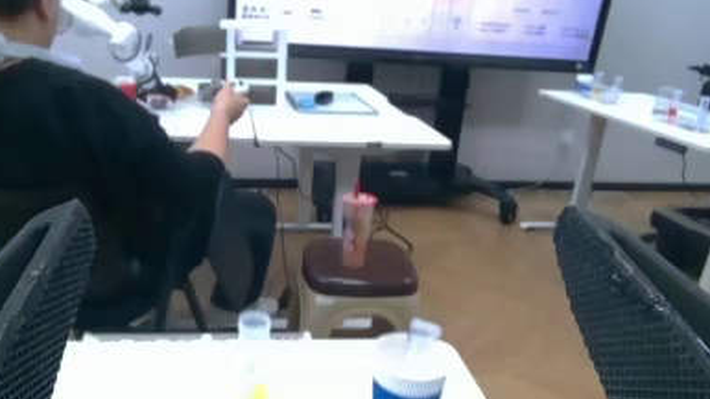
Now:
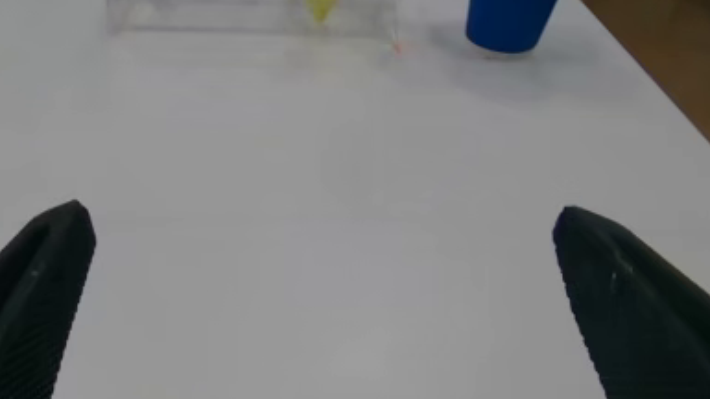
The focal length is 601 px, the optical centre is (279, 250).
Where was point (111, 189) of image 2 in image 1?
out of view
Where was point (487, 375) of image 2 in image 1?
out of view
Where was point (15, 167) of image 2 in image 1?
out of view
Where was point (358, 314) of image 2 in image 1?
out of view
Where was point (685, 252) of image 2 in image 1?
out of view
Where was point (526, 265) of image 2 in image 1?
out of view
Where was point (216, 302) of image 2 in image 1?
out of view
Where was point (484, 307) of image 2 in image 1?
out of view
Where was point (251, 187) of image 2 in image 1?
out of view
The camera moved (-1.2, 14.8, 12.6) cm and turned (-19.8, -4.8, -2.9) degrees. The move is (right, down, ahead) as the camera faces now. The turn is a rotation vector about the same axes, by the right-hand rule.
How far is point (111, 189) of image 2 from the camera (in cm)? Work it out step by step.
Same point in image 1: out of view, so can't triangulate
Depth by eye: about 35.1 cm
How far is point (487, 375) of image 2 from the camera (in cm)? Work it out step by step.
Same point in image 1: out of view, so can't triangulate
Depth by eye: about 26.6 cm
